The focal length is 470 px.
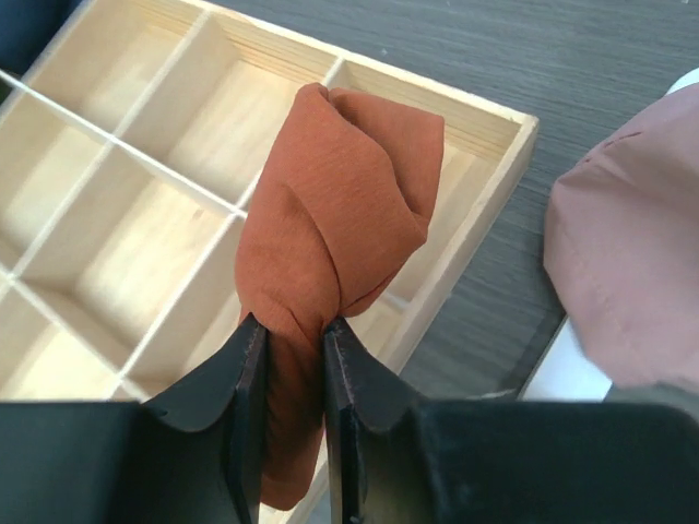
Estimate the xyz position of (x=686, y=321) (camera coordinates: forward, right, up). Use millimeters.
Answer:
(205, 137, -24)

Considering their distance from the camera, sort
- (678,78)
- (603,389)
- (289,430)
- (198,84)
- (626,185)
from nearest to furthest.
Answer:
1. (289,430)
2. (626,185)
3. (603,389)
4. (678,78)
5. (198,84)

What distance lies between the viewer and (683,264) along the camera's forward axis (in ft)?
0.650

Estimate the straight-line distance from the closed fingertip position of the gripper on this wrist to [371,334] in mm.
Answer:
121

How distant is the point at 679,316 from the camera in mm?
206

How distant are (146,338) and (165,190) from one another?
0.125 meters

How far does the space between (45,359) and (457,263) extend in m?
0.275

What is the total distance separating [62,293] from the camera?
1.005 ft

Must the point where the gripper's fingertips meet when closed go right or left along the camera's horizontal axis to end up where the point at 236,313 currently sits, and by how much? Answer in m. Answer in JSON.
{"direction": "left", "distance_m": 0.052}

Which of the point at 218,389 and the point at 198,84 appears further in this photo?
the point at 198,84

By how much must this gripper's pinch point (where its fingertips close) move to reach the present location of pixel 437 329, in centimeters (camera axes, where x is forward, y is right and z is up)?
(11.5, 6.5, -1.7)

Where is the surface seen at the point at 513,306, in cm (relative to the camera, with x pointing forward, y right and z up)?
(25.9, 8.6, -2.4)

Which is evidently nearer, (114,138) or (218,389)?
(218,389)

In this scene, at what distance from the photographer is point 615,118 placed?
0.924 ft

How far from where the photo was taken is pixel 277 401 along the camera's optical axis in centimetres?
12.3

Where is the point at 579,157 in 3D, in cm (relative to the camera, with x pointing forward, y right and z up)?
(27.9, 12.8, 5.9)

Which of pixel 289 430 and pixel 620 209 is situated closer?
pixel 289 430

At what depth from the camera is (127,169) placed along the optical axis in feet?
1.002

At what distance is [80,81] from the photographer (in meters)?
0.356

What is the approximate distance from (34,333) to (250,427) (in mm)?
295

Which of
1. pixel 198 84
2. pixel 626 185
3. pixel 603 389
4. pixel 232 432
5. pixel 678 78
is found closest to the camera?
pixel 232 432

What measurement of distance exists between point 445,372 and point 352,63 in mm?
179

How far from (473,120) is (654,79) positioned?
113mm

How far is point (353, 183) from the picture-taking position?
12.9 cm

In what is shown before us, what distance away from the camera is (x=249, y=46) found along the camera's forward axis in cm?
32.3

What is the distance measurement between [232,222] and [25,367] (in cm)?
19.1

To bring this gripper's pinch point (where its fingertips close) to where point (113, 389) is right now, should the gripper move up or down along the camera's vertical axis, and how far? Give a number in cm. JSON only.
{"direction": "down", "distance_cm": 4.6}
